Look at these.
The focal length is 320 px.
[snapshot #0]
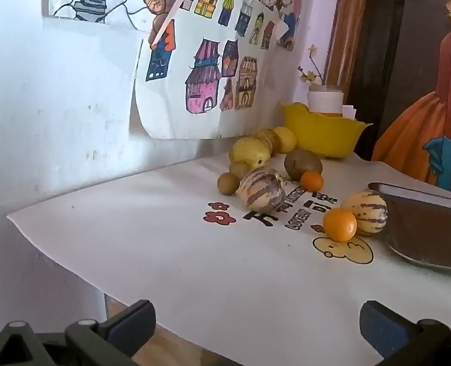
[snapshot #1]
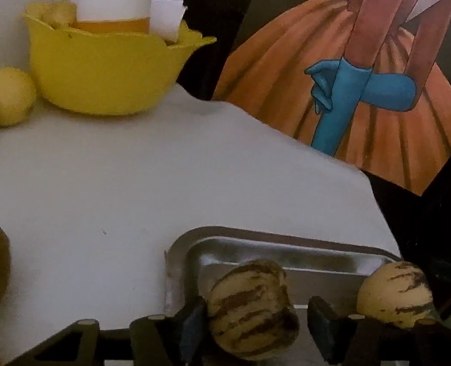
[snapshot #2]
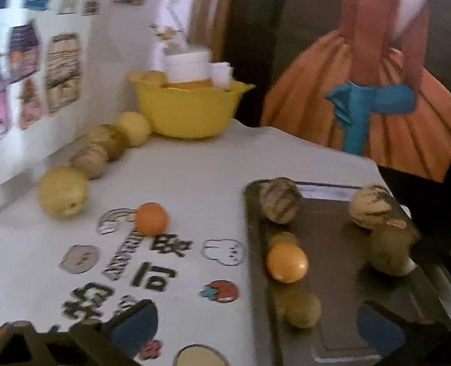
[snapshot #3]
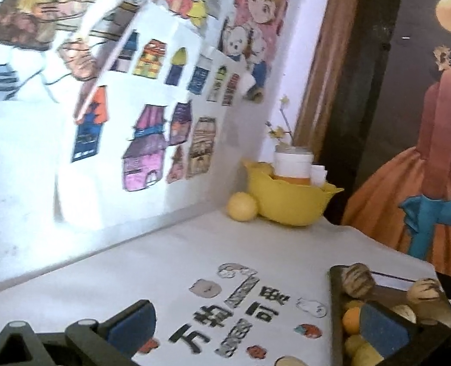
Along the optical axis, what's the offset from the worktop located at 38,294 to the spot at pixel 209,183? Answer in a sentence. The gap is 33.2 centimetres.
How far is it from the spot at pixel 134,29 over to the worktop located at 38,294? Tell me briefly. approx 28.0 centimetres
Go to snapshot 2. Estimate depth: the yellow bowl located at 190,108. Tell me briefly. About 49.4 centimetres from the camera.
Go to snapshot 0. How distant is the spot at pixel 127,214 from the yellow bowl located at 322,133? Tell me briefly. About 49.5 centimetres apart.
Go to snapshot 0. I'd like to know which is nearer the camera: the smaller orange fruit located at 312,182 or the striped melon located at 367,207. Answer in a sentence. The striped melon is the nearer one.
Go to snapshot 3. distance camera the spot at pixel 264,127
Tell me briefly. Maybe 76.2 centimetres.
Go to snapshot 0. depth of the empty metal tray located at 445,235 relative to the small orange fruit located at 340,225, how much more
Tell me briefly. By about 6.8 centimetres.
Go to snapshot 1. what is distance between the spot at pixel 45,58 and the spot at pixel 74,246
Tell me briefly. Approximately 18.9 centimetres.
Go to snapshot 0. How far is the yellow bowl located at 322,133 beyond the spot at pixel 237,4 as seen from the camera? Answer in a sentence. The yellow bowl located at 322,133 sits 20.3 centimetres further back.
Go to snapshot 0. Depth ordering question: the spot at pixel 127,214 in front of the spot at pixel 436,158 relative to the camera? yes
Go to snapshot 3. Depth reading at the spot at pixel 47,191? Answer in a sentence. That's 28.6 centimetres.
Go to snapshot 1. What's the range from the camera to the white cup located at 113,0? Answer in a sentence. The camera is 25.6 centimetres from the white cup located at 113,0.
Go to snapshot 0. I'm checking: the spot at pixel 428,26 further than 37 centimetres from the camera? yes
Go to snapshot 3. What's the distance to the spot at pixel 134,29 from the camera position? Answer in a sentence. Its depth is about 30.2 centimetres.
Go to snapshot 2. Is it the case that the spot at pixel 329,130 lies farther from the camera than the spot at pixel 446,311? yes
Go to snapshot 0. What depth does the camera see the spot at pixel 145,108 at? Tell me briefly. Roughly 36.7 centimetres.
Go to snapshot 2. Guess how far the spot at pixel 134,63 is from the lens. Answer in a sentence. I'd estimate 56.0 centimetres.
